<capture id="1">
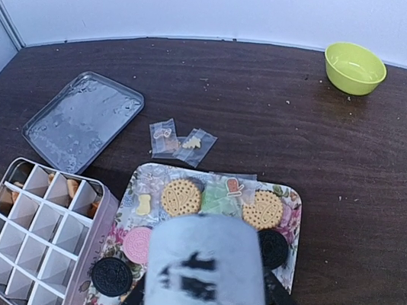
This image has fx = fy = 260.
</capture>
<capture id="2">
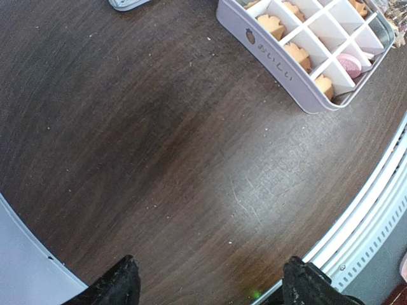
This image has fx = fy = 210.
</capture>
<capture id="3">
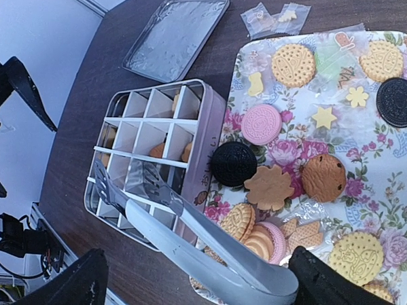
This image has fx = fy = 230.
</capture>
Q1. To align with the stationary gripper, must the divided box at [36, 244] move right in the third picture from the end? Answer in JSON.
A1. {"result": true}

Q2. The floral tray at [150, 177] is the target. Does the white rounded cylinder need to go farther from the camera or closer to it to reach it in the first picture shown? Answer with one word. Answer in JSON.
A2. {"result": "farther"}

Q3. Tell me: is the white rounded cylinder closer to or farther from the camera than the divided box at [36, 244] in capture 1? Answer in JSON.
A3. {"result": "closer"}

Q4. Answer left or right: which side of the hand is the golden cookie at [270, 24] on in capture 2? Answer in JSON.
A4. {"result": "right"}

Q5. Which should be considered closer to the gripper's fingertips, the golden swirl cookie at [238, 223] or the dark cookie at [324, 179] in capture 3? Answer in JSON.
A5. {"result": "golden swirl cookie"}

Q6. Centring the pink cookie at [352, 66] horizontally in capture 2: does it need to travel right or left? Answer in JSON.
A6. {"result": "left"}

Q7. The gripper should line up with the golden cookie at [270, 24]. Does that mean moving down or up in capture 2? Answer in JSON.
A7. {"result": "up"}

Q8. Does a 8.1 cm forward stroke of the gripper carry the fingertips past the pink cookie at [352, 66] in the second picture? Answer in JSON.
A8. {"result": false}

